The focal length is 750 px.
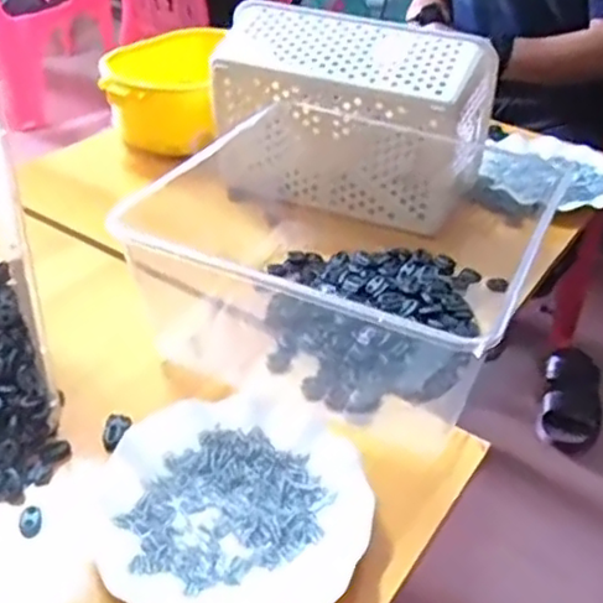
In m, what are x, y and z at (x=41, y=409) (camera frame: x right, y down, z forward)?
(-0.191, 0.079, 0.562)

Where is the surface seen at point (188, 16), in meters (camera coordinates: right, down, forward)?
(-0.294, -0.744, 1.940)

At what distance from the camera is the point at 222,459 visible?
1.827 ft

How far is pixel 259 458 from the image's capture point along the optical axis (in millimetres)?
560

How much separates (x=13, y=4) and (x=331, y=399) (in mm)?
2009

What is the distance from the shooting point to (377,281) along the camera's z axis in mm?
730

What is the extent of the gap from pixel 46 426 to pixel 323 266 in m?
0.322

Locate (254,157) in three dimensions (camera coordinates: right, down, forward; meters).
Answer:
(-0.053, -0.162, 0.844)

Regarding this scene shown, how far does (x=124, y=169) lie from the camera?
3.093 ft

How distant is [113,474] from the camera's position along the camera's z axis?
21.24 inches

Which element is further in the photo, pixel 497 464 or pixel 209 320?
pixel 497 464

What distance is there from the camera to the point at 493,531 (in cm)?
115.0

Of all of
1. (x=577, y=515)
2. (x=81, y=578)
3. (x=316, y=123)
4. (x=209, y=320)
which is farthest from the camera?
(x=577, y=515)

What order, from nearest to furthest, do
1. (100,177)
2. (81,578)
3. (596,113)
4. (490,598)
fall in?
(81,578) < (100,177) < (490,598) < (596,113)

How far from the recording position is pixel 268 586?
0.479m

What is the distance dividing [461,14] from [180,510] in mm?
1145

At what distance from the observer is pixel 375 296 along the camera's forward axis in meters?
0.715

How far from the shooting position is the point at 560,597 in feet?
3.534

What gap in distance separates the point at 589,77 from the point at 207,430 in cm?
103.8

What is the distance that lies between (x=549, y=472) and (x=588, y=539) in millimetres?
126

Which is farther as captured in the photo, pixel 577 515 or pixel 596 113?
pixel 596 113

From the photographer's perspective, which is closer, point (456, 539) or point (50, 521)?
point (50, 521)

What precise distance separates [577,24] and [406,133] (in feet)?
2.137
